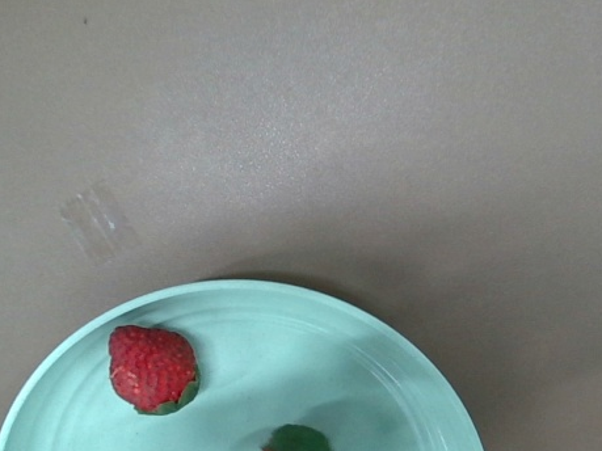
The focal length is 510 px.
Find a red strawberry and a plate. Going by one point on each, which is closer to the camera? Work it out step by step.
Red strawberry: pixel (155, 376), depth: about 18.2 cm
Plate: pixel (289, 354), depth: about 20.7 cm
Compare the depths: 18.2 < 20.7
Closer: red strawberry
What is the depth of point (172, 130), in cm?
19.6
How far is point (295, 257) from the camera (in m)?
0.205
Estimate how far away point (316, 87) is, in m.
0.192
